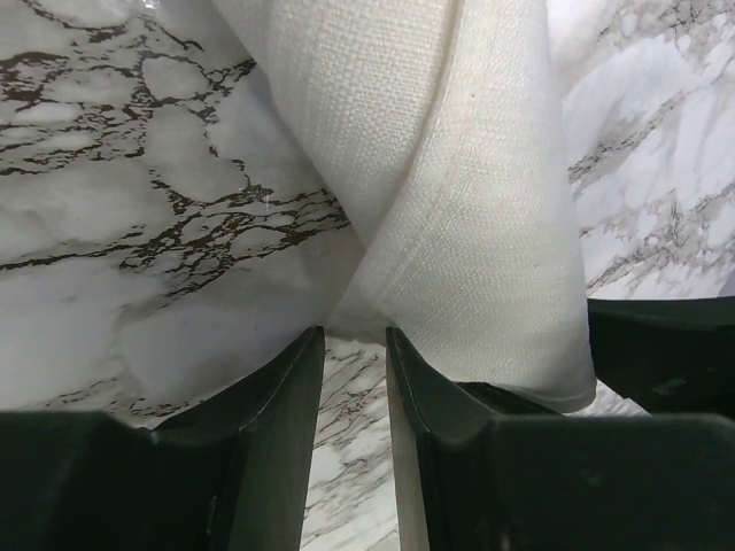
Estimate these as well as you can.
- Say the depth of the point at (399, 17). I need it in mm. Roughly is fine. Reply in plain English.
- The point at (399, 17) is at a depth of 84 mm.
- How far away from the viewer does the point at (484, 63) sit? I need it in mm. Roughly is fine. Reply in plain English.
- The image puts the point at (484, 63) at a depth of 91 mm.
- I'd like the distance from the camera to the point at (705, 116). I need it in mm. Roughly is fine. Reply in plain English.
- From the lens, the point at (705, 116) is about 259 mm away.
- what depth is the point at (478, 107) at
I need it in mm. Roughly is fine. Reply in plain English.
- Looking through the camera, the point at (478, 107) is about 95 mm away.
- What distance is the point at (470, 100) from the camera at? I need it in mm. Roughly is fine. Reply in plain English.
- The range from the camera to the point at (470, 100) is 93 mm.
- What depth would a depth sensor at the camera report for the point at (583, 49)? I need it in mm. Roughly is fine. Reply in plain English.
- Measured from the camera, the point at (583, 49) is 164 mm away.
